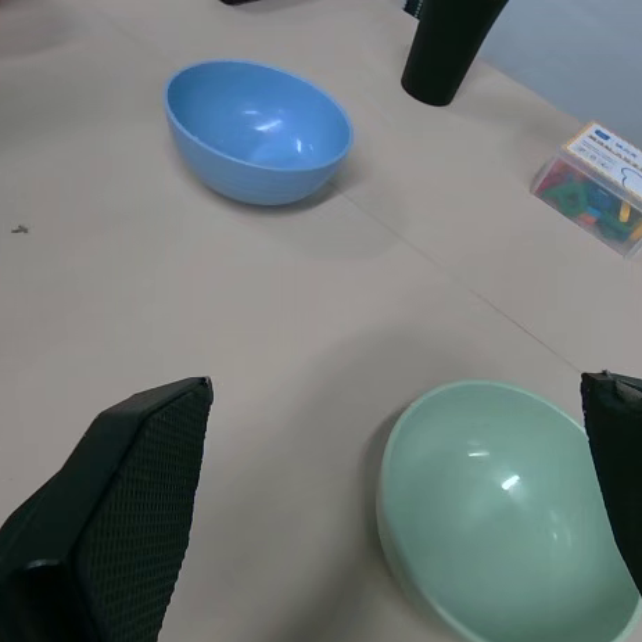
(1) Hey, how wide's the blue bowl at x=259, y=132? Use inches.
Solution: 4.9 inches.
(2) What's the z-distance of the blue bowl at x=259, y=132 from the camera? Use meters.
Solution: 0.430 meters.
